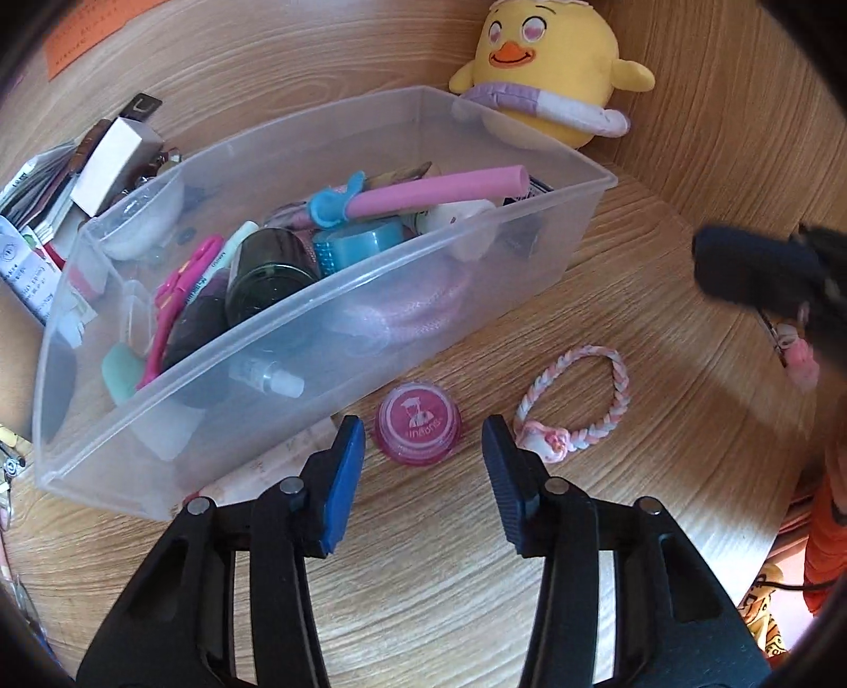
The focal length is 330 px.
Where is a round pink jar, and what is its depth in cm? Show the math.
Pixel: (418, 424)
Edges: (374, 424), (461, 424)
Size in pixels = 461 - 374 = 87 px
Actual size: about 3.4 cm
Distance = focal length * actual size / size in pixels = 330 * 3.4 / 87 = 12.9 cm
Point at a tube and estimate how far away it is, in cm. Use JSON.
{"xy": [264, 466], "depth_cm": 10.9}
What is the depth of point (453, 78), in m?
0.268
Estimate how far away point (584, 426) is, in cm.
13.2
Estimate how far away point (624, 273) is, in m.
0.185
